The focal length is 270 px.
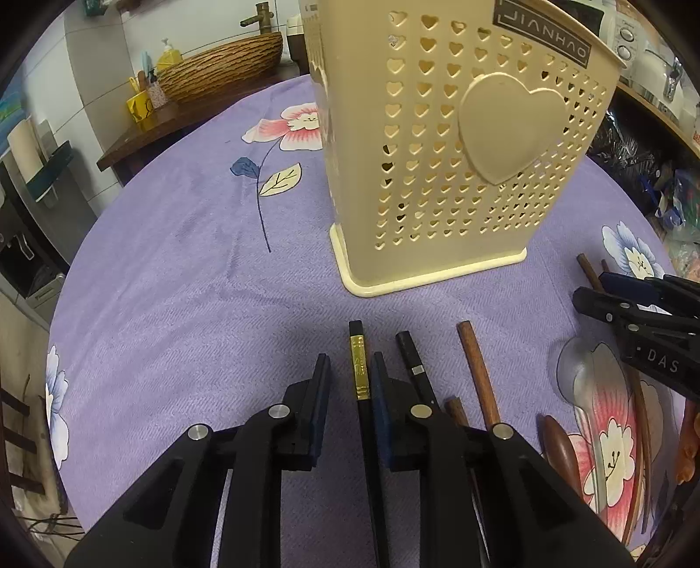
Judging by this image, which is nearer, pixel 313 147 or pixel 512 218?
pixel 512 218

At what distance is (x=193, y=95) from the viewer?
45.7 centimetres

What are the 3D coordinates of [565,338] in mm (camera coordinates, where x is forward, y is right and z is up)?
(128, 136, -29)

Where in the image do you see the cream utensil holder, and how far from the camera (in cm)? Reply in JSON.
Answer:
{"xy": [455, 144], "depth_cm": 7.7}

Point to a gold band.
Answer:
(360,372)

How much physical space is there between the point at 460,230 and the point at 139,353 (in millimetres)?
202

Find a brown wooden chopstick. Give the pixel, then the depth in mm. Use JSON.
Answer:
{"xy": [479, 372], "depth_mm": 119}

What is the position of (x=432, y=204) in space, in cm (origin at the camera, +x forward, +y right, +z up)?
(10.4, 3.4, 3.7)

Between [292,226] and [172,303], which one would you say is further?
[292,226]

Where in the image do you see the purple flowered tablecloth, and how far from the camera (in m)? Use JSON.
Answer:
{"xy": [184, 284], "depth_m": 0.156}

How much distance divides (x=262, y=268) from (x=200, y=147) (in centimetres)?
24.6

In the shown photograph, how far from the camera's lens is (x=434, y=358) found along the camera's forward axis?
129 mm

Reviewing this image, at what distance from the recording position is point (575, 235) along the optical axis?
17.6 centimetres

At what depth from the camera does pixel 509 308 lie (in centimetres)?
14.2

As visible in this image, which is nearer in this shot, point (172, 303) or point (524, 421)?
point (524, 421)

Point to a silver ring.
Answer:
(417,370)

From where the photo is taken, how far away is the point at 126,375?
121mm

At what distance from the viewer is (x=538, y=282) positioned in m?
0.151

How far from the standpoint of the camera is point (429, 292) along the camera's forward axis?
5.89 inches

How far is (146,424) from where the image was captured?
0.106 m

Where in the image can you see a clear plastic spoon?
(578, 376)

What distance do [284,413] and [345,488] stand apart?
0.058 m

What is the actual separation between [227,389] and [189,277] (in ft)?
0.277
